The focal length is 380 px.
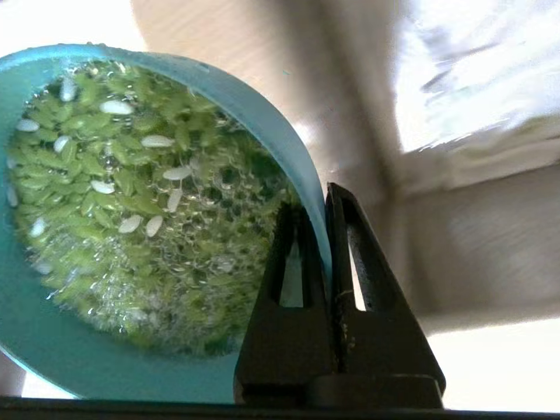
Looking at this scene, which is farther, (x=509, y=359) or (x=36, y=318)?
(x=509, y=359)

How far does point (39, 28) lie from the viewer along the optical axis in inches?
9.55

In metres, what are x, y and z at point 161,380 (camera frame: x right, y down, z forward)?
(-0.047, 0.068, 0.149)

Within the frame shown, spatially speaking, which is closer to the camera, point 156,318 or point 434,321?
point 156,318

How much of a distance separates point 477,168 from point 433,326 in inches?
7.57

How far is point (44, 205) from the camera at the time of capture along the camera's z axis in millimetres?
145

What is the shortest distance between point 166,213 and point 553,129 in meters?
0.379

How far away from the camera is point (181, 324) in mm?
154

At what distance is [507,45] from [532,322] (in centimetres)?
23.9

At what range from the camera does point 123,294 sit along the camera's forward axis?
154 mm

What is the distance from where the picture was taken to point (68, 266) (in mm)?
151

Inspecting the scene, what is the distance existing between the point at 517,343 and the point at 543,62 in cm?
24.4

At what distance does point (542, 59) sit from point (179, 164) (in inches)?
13.76

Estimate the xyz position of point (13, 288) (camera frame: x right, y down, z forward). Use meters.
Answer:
(-0.101, 0.030, 0.142)

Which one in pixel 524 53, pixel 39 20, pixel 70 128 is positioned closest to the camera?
pixel 70 128

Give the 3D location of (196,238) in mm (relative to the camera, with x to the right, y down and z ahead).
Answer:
(-32, 11, 145)

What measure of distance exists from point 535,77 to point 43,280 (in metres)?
0.405

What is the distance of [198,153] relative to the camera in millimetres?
135

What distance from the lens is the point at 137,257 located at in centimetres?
15.0

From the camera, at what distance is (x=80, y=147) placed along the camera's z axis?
0.136m

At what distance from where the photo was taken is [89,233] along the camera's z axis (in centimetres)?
14.9

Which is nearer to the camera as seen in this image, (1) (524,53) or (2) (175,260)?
(2) (175,260)

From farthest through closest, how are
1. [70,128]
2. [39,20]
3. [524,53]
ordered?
[524,53] → [39,20] → [70,128]
